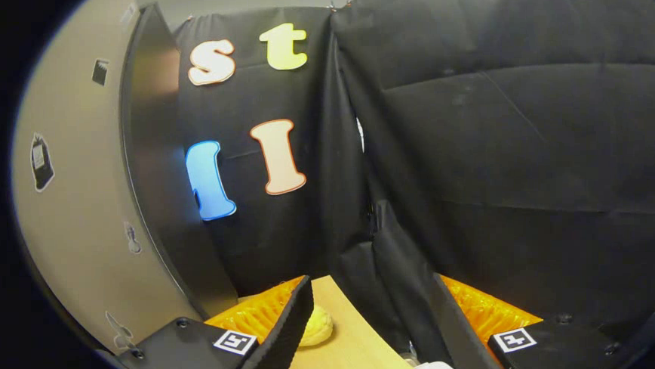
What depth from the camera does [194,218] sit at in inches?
19.13

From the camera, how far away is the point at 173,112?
442 millimetres

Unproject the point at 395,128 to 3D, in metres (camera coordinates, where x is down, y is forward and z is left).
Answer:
(-0.181, 0.651, -0.192)

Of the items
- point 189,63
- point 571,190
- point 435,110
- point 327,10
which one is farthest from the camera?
point 327,10

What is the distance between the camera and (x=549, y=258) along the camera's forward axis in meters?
0.33

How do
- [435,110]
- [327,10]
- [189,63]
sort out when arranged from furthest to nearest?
[327,10], [189,63], [435,110]

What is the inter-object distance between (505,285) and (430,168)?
415 mm

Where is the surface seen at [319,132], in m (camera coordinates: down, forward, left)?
(-0.213, 0.866, 0.033)

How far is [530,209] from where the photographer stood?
369 millimetres

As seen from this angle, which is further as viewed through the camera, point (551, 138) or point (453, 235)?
point (453, 235)

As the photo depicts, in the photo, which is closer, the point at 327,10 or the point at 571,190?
the point at 571,190

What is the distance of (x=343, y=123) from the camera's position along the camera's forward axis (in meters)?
0.82

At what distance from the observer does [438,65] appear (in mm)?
475

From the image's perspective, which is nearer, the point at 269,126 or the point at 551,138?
the point at 551,138

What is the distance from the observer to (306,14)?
788 mm

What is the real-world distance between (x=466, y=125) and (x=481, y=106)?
0.06 m

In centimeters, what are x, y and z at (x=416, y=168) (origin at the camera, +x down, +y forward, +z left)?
(-4.8, 62.8, -24.3)

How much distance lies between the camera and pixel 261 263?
0.84m

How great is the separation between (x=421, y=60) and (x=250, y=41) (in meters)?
0.65

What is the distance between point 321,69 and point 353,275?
0.92 m

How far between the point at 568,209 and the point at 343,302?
65.3 cm

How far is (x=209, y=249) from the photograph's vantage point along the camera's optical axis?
0.52 metres

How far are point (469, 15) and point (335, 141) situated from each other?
636 millimetres
